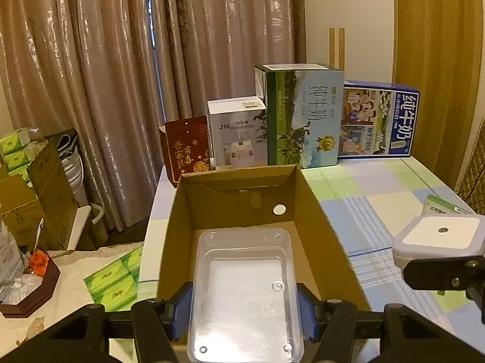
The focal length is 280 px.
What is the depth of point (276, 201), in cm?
53.6
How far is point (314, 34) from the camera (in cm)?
118.2
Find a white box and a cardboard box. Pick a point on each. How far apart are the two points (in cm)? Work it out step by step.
White box: pixel (236, 121), depth ≈ 63.3 cm
Cardboard box: pixel (301, 96), depth ≈ 61.7 cm
Offset across the image ≈ 16.7 cm
Depth offset = 63.3 - 61.7 = 1.6 cm
Straight-line distance = sqrt(offset across the image^2 + depth offset^2) = sqrt(16.7^2 + 1.6^2) = 16.8 cm
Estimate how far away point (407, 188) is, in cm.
65.2
